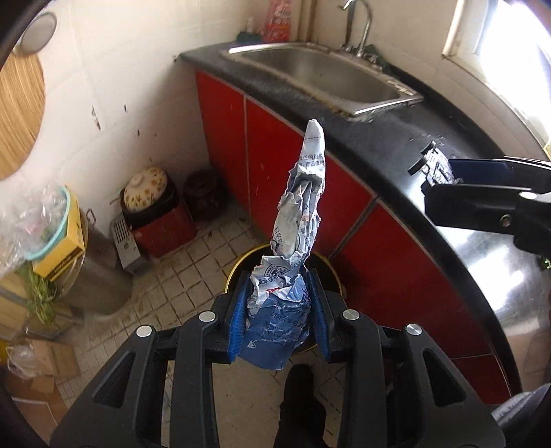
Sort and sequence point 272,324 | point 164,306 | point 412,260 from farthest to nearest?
point 164,306 > point 412,260 > point 272,324

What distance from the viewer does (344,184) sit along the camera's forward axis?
1.144 feet

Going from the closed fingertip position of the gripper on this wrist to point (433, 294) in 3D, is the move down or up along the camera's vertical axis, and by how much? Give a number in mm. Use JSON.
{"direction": "down", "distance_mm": 86}

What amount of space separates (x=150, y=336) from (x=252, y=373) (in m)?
0.864

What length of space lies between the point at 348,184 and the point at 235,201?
866 millimetres

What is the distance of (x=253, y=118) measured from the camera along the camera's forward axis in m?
0.473

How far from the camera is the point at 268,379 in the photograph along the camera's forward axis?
696 mm

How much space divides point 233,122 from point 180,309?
0.789 metres

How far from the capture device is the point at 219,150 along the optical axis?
843 millimetres

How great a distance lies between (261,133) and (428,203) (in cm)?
47.2

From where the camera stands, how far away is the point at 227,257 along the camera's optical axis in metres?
0.970

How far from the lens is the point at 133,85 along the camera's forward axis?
503 millimetres

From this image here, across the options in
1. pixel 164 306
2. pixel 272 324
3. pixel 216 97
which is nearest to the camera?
pixel 272 324

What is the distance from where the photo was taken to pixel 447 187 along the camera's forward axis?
0.209 ft

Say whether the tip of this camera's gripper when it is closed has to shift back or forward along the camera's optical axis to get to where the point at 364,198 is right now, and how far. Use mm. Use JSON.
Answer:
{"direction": "forward", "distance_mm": 194}

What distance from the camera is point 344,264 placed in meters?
0.488

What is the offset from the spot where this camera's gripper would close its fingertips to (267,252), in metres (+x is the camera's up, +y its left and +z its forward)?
(-0.032, 0.022, 0.358)

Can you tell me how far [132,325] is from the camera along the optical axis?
2.432 feet

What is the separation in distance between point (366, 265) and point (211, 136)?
0.776 m

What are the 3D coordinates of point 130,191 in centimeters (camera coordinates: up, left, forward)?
(13.4, 59.6, 70.8)

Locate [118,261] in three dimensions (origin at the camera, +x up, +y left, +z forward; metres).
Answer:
(-0.169, 0.718, 0.753)

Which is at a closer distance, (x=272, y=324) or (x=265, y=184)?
(x=272, y=324)

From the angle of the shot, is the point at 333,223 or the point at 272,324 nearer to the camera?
the point at 272,324

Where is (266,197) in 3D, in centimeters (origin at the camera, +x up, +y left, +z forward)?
(8.5, 3.3, 68.0)

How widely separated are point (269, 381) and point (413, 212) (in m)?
0.837

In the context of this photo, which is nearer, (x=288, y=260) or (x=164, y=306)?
(x=288, y=260)

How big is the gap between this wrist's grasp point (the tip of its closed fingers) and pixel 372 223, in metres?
0.269
